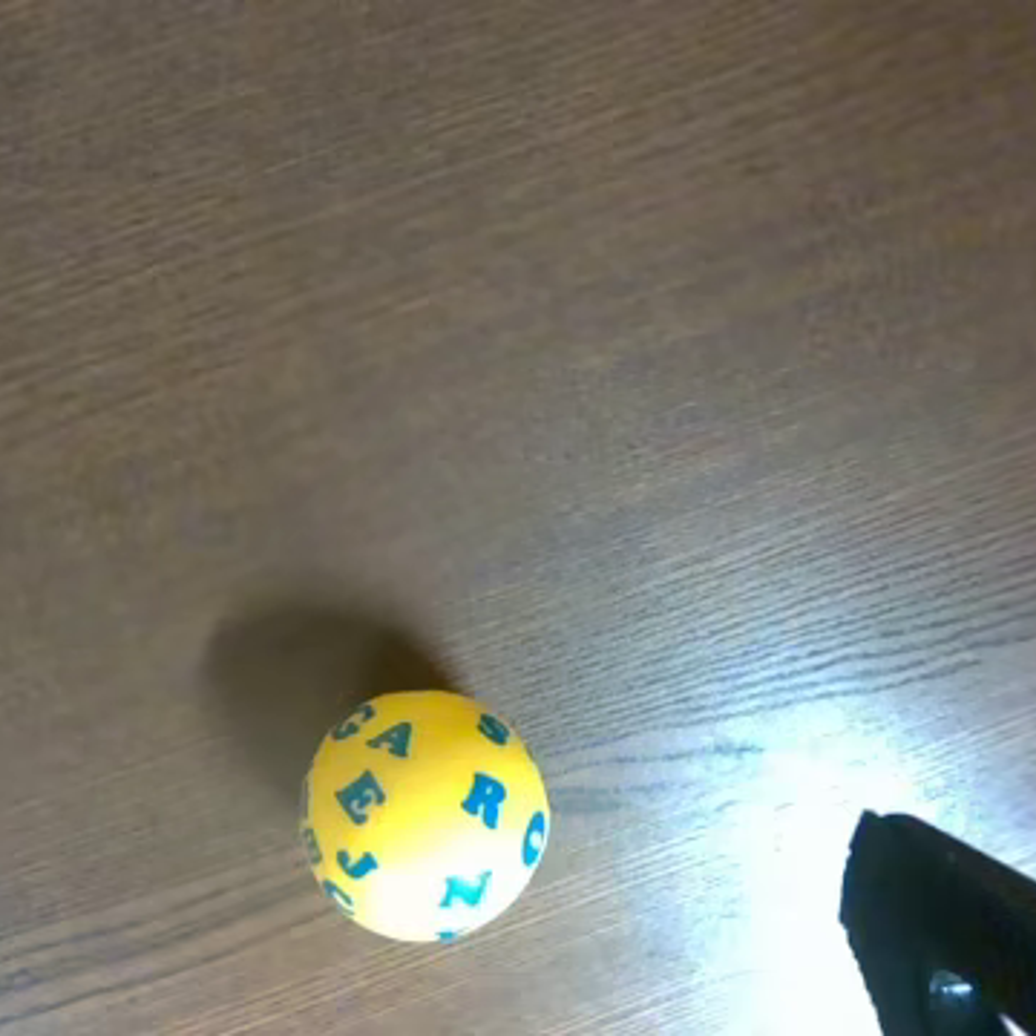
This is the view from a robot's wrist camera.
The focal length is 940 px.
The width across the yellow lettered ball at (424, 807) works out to 6.3 cm.
